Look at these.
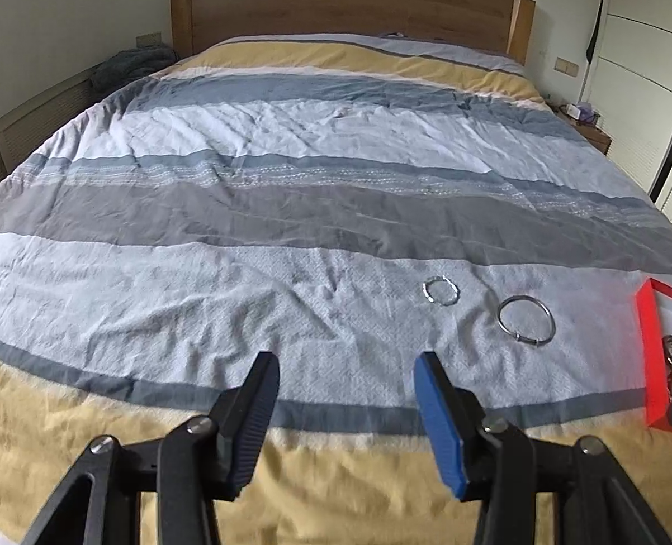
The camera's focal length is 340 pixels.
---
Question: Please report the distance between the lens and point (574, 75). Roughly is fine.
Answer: 56 inches.

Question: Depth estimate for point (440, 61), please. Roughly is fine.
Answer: 46 inches.

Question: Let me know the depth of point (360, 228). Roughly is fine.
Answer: 17 inches.

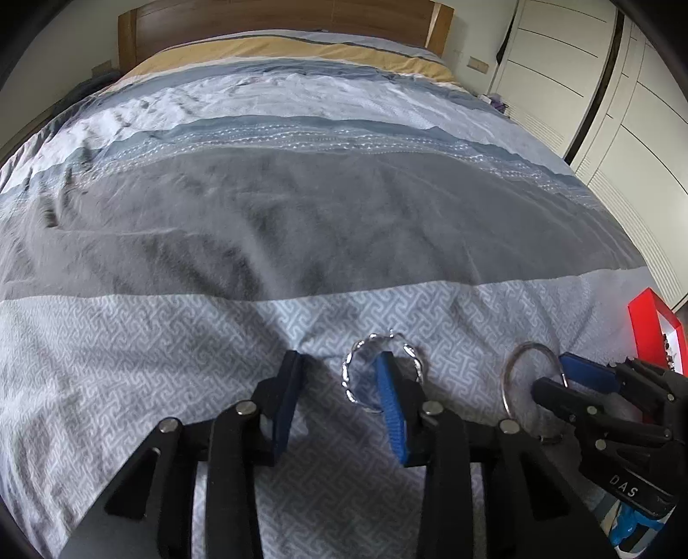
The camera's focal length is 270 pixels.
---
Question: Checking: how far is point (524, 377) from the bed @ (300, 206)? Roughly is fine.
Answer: 6 inches.

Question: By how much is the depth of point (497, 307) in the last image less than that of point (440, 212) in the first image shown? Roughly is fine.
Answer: 13 inches.

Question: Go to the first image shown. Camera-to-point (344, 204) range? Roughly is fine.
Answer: 18 inches.

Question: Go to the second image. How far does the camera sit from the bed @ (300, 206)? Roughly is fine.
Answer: 6 inches.

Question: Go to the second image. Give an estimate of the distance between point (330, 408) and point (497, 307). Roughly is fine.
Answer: 4 inches.

